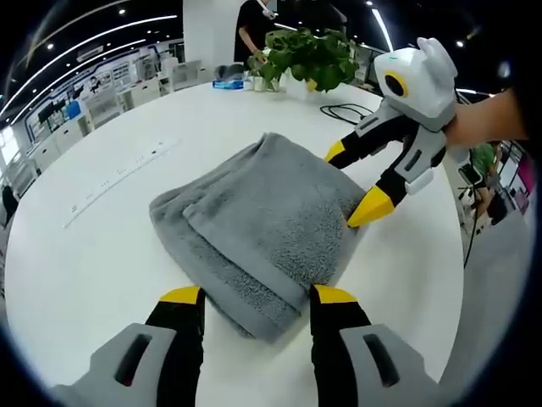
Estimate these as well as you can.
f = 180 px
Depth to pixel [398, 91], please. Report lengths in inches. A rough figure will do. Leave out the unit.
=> 4
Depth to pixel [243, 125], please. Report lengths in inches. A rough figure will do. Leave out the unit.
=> 15
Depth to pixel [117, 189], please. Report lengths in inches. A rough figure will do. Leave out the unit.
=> 9
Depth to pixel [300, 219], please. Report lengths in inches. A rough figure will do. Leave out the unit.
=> 6
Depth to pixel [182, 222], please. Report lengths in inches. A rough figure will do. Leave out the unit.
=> 6
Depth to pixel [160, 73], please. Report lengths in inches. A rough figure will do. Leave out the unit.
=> 71
